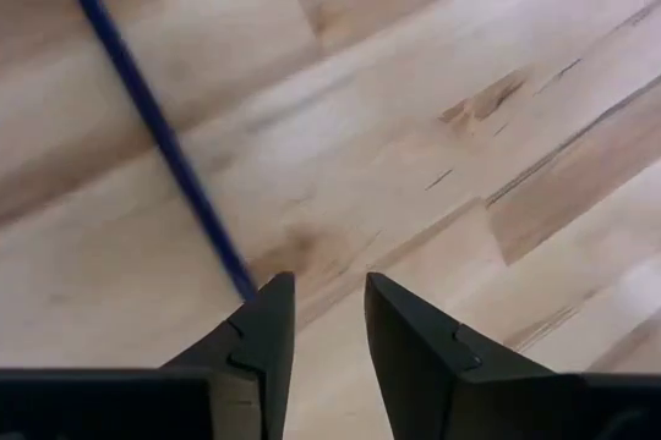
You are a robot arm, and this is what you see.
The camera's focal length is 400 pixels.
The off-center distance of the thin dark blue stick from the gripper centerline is 61 mm to the left.
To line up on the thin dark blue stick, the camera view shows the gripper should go up.
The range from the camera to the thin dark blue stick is 148 mm.
